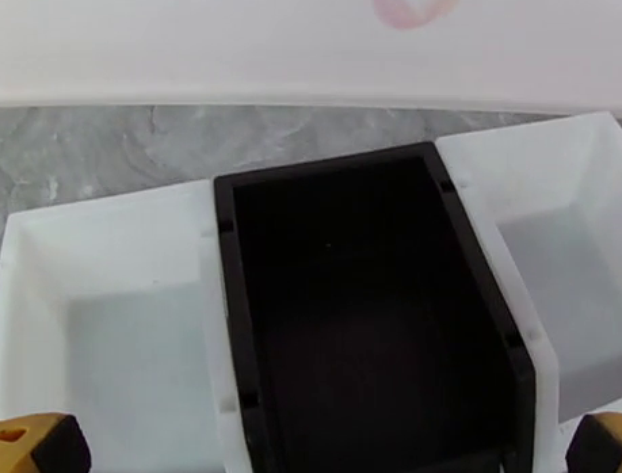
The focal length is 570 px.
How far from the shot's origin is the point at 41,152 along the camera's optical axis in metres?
0.428

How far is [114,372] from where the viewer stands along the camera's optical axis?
1.018 feet

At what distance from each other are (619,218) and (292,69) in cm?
28.0

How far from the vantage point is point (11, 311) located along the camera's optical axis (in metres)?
0.250

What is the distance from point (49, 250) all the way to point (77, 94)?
0.817 ft

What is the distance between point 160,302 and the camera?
0.333 metres

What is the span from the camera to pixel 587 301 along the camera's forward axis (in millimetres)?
322

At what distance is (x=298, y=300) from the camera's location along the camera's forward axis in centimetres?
32.6

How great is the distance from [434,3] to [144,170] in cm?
25.1

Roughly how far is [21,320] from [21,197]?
178 mm

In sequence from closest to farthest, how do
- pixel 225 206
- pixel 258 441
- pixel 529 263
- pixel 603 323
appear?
1. pixel 258 441
2. pixel 225 206
3. pixel 603 323
4. pixel 529 263

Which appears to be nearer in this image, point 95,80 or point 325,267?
point 325,267

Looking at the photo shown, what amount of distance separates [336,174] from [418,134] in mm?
149

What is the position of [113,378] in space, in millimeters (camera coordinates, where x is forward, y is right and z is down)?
(307, -114, 84)

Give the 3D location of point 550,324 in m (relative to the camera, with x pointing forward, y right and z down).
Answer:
(0.315, 0.142, 0.055)

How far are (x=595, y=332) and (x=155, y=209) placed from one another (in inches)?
10.40

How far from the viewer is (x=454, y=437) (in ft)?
0.908

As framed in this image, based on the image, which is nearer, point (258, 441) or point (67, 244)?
point (258, 441)

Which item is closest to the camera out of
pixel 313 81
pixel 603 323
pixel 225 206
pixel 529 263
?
pixel 225 206

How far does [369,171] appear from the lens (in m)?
0.293

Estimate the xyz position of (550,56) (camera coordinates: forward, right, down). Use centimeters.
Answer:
(41.7, 19.6, -14.3)

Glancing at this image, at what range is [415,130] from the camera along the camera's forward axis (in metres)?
0.420

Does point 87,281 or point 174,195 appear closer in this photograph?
point 174,195
